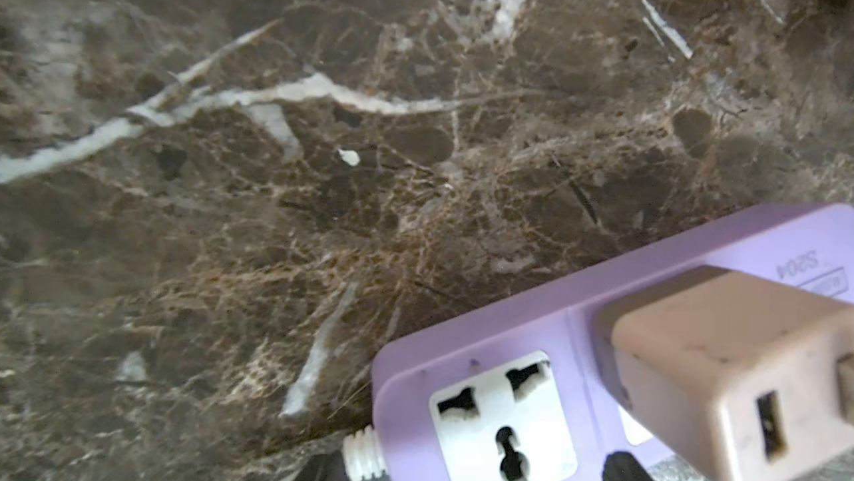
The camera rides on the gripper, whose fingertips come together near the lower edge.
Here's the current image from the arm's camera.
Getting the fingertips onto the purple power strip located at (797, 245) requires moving 10.0 centimeters to the right, 2.1 centimeters up and 5.6 centimeters forward.
